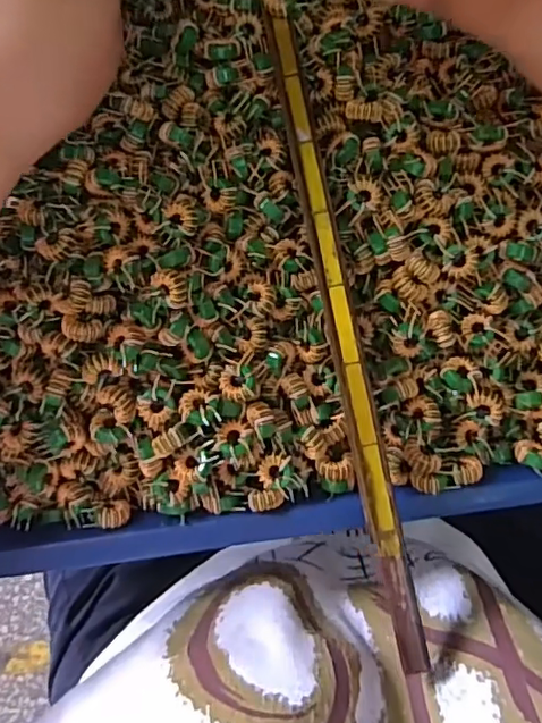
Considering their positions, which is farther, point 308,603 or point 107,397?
point 308,603

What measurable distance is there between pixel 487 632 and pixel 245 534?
9.3cm

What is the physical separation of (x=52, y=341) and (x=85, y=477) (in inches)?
2.23

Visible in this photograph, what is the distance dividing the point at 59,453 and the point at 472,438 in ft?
0.532

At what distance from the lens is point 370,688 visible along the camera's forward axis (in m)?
0.234

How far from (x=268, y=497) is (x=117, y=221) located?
0.122m

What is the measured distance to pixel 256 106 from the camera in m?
0.258

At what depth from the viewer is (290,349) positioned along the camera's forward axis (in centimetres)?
25.5

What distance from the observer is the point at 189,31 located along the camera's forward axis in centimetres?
26.5

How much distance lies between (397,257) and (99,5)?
0.144 meters

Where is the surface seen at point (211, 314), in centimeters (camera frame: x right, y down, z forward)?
(-2.3, -2.0, 24.2)

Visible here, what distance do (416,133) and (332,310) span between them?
83 mm

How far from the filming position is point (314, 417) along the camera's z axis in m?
0.252

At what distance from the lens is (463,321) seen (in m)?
0.253

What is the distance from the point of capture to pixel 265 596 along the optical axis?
261mm

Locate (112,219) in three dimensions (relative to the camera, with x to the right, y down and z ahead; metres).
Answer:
(-0.062, -0.057, 0.240)

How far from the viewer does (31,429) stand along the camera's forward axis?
248 millimetres

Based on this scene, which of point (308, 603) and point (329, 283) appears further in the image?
point (308, 603)

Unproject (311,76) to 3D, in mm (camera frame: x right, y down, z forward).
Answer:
(17, -124, 258)

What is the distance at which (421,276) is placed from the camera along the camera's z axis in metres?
0.245
